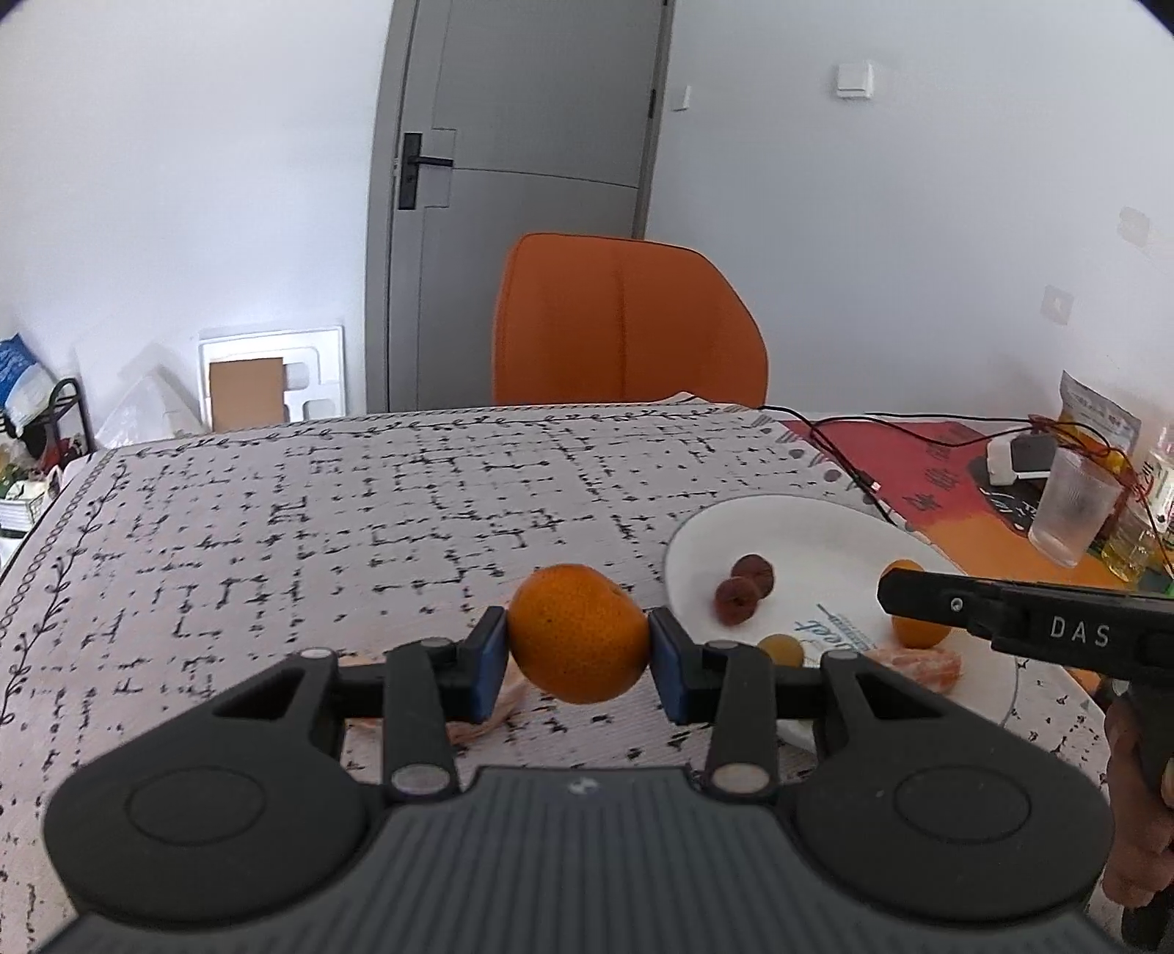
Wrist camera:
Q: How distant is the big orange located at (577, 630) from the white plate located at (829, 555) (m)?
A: roughly 0.25 metres
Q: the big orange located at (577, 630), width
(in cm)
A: roughly 4 centimetres
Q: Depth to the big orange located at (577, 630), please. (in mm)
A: roughly 126 millimetres
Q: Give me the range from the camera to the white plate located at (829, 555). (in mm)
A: roughly 319 millimetres
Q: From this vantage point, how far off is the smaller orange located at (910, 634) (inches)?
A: roughly 10 inches
